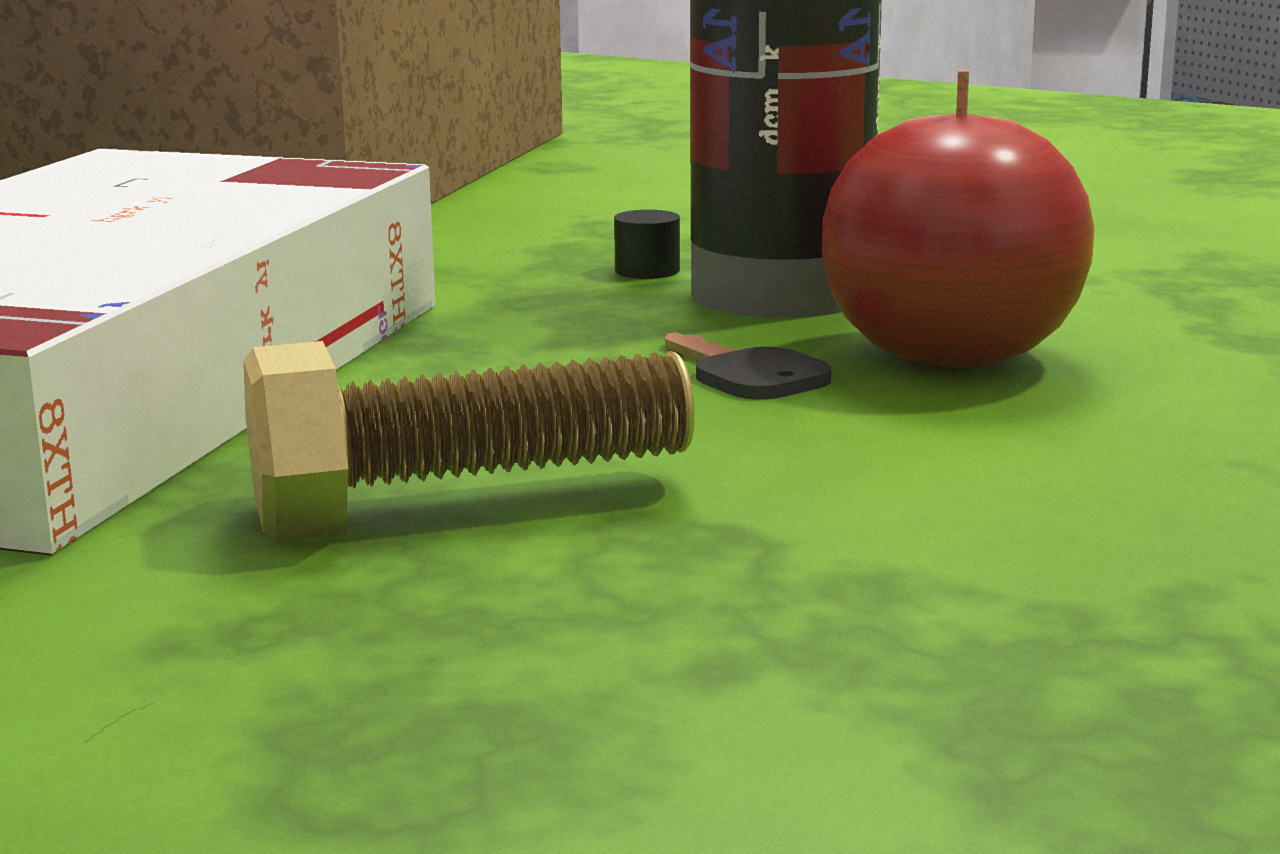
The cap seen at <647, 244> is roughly 2 cm across.
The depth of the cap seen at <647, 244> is 51 cm.
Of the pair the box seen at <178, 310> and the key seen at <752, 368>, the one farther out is the key.
